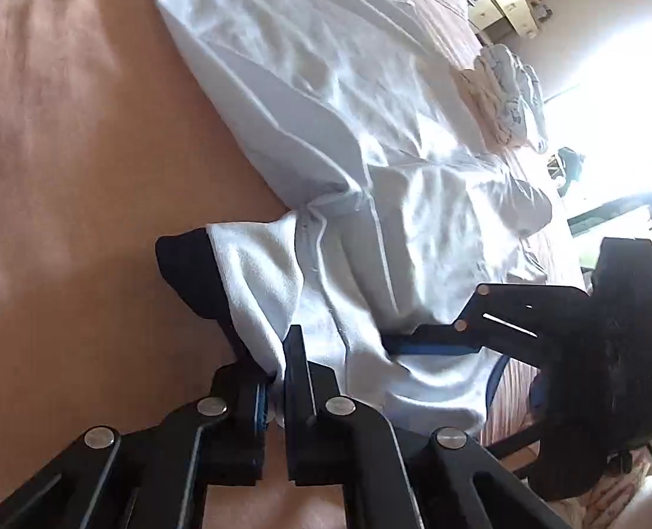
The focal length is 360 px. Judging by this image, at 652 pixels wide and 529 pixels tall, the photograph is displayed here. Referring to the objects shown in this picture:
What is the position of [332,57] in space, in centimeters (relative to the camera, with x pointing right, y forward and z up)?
(1.0, 25.1, 16.2)

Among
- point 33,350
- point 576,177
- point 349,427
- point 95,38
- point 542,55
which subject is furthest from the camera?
point 576,177

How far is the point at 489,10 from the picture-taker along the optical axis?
1159 millimetres

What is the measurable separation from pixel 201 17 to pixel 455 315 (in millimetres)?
256

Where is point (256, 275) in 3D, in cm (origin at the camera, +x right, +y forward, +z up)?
(-2.3, 11.9, -0.4)

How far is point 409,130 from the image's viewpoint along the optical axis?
0.29m

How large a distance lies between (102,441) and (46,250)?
8.8 centimetres

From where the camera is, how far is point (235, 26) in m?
0.20

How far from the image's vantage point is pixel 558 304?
0.15 metres

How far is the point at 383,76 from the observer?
11.57 inches

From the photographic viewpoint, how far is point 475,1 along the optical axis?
1.07m

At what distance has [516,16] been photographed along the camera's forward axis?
1.24 metres

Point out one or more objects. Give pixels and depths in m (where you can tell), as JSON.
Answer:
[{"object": "pink bed", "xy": [42, 203], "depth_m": 0.111}, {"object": "bright window", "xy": [648, 120]}, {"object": "dark blue cuff", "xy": [190, 273]}, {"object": "white shirt", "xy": [325, 114], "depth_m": 0.194}]

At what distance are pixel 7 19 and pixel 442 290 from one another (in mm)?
308

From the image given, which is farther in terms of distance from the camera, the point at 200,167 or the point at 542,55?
the point at 542,55

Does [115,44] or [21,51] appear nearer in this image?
[21,51]

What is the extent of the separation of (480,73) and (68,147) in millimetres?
541

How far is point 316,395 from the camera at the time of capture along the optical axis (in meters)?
0.09
